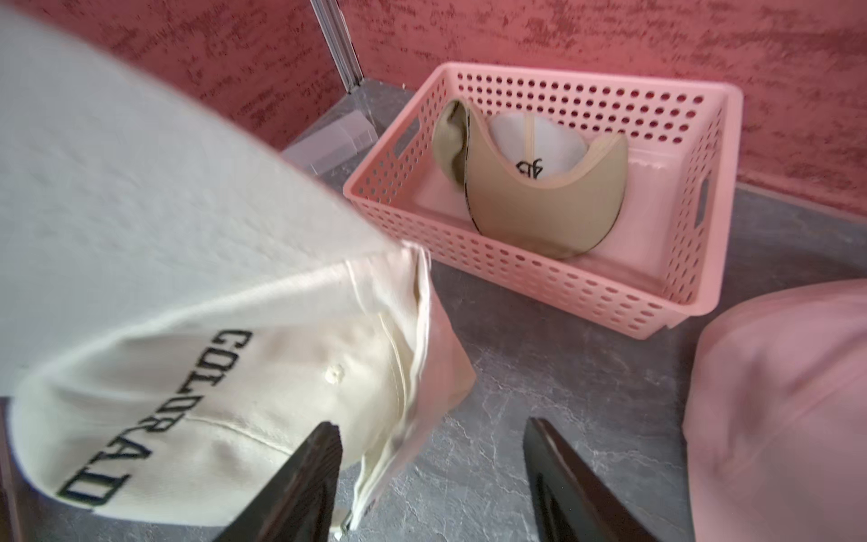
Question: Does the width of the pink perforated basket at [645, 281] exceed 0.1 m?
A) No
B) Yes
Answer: B

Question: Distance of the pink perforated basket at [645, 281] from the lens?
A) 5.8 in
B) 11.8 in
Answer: B

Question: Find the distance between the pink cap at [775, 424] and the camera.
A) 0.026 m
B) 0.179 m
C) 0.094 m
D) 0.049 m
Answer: B

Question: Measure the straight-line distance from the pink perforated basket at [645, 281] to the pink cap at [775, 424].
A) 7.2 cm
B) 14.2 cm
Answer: B

